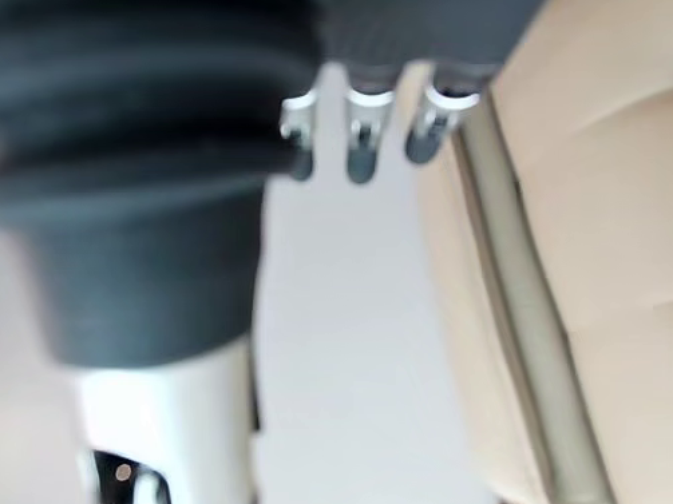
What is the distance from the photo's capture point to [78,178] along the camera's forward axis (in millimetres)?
66

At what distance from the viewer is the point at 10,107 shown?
0.060m

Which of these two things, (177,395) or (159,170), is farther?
(177,395)

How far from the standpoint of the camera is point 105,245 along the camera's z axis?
0.253ft

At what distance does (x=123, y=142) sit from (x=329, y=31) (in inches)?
1.61

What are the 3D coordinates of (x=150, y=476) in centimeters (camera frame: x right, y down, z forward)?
(-6.4, 7.7, 13.0)

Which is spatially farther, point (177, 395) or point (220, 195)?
point (177, 395)

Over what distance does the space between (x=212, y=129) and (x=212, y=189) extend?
1.1 cm

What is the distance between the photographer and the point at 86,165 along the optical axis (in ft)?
0.216

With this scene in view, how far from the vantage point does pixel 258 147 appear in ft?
0.237

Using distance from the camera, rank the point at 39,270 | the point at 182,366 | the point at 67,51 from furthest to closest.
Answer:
the point at 182,366 → the point at 39,270 → the point at 67,51

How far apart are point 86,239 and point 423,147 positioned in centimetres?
10.9

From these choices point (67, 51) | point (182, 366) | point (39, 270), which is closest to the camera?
point (67, 51)

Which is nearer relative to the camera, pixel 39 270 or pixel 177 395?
pixel 39 270

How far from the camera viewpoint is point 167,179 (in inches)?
2.82

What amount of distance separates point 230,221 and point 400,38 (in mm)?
49

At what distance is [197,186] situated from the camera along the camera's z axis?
0.075 metres

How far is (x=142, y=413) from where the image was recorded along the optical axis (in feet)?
0.354

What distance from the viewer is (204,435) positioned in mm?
118

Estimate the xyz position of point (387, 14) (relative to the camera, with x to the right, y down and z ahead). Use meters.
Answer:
(0.008, -0.040, 0.071)

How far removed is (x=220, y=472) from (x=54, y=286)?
0.279 feet

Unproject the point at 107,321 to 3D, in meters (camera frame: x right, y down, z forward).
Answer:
(-0.052, 0.016, 0.086)

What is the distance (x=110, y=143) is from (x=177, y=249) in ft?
0.081
